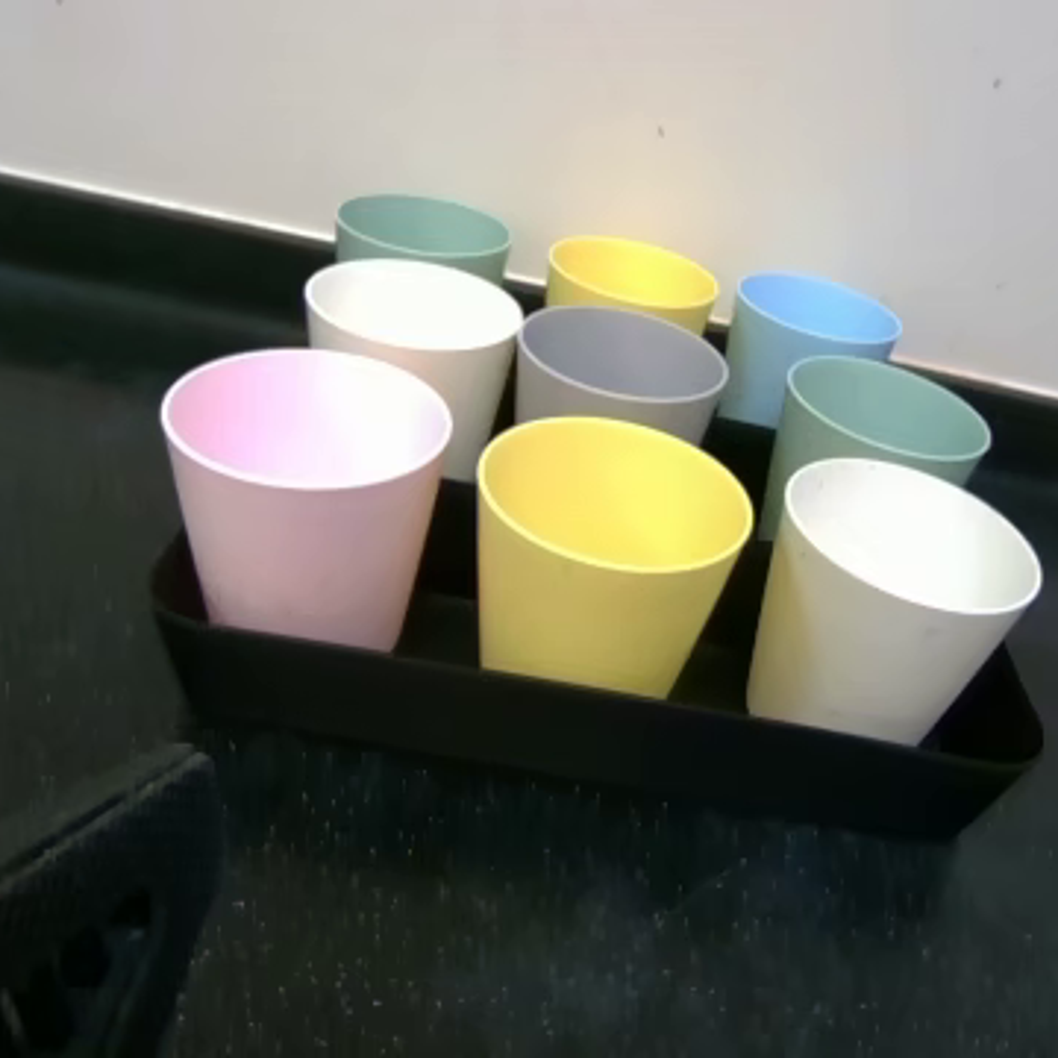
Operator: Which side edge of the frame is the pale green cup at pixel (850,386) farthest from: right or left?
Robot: left
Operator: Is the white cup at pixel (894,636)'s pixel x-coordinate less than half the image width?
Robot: no
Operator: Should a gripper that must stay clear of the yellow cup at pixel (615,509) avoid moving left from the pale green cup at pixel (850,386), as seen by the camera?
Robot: yes
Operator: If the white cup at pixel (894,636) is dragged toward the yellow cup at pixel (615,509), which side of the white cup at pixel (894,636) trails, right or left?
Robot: right
